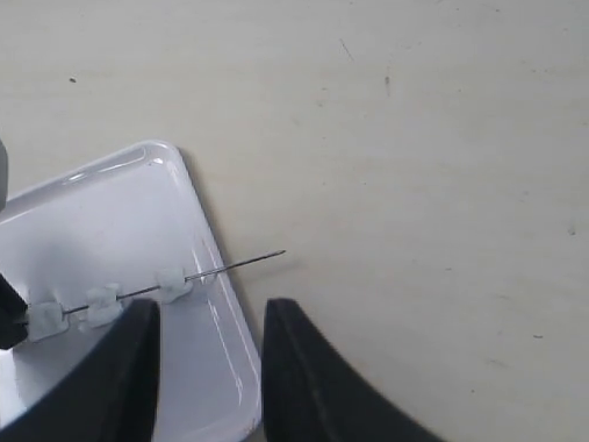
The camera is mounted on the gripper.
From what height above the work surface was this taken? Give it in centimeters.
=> 35.9 centimeters.
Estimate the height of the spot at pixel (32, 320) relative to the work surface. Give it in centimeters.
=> 2.0 centimeters.
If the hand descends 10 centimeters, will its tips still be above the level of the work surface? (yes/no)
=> Yes.
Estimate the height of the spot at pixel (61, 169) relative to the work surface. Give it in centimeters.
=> 0.0 centimeters.
